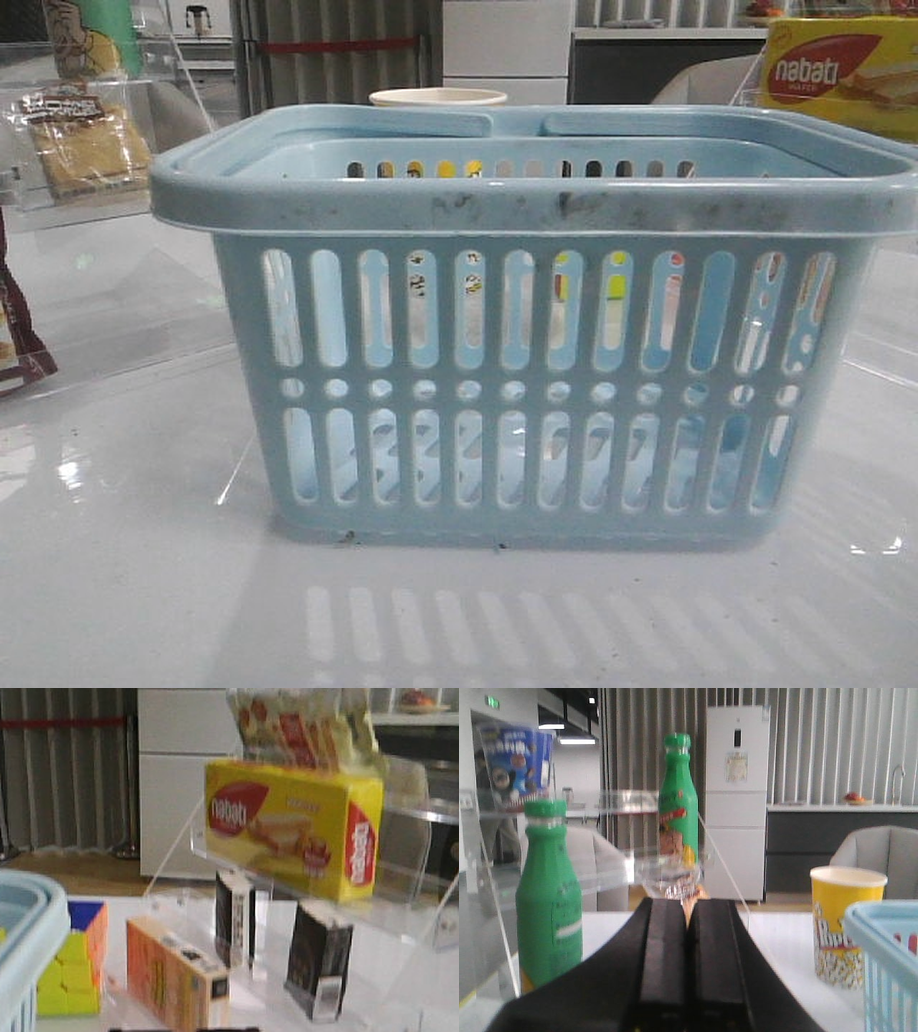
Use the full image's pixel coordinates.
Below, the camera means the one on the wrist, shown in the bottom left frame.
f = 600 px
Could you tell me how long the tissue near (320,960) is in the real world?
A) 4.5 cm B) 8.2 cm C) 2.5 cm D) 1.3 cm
B
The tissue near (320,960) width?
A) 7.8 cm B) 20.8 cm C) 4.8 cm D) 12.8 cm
C
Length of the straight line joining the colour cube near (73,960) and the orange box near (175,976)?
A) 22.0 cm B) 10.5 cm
B
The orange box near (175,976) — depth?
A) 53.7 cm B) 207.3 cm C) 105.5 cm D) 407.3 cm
A
